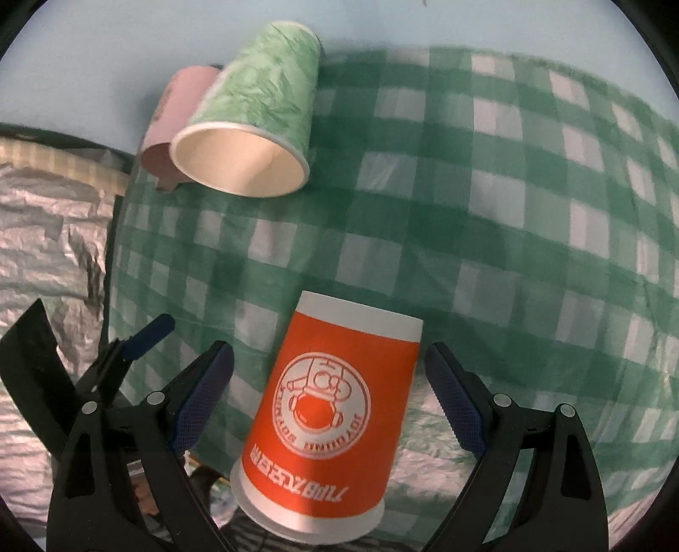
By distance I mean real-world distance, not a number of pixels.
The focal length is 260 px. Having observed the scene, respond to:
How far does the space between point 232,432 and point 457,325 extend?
0.190 metres

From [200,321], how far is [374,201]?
0.540 ft

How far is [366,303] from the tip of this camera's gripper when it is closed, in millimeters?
34

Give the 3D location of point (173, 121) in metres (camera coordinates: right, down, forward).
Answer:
(-0.117, -0.116, 0.144)

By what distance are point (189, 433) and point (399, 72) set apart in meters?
0.238

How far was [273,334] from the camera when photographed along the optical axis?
16.9 centimetres

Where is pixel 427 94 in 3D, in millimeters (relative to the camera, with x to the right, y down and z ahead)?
(66, -124, 139)

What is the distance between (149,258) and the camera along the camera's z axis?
0.240m

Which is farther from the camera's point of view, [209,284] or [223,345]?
[209,284]

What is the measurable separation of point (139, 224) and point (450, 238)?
1.076 feet

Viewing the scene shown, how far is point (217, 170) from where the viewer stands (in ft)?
0.522

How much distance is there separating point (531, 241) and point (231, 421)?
0.246m

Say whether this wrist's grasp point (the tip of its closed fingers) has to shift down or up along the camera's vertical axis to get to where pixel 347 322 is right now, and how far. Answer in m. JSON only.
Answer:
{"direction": "up", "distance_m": 0.020}

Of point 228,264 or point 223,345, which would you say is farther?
point 228,264

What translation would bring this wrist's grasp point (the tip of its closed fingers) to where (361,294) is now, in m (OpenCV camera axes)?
(0.016, -0.026, 0.019)

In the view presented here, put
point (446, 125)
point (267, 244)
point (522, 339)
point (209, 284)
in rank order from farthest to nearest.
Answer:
point (209, 284) → point (267, 244) → point (446, 125) → point (522, 339)

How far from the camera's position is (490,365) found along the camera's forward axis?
4.63 inches

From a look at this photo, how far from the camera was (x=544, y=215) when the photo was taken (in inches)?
4.31

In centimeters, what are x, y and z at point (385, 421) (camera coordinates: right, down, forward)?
(2.1, 5.6, 8.9)

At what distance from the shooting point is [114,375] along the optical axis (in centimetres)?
14.1

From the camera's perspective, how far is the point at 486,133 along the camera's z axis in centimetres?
12.4

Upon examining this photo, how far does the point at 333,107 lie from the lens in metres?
0.165

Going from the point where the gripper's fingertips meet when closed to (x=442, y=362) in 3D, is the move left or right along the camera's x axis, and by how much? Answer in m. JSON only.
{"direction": "right", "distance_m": 0.043}

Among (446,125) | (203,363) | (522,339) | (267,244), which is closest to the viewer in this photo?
(203,363)

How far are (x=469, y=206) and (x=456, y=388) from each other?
98 millimetres

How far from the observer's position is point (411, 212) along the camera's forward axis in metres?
0.141
